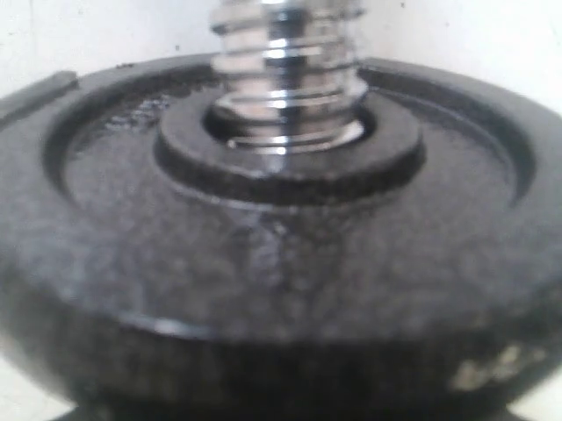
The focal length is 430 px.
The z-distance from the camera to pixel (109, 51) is 10.8 cm.
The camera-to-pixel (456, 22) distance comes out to 11.4 cm.
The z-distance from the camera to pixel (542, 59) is 11.9 cm.
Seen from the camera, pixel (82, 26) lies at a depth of 10.6 cm.
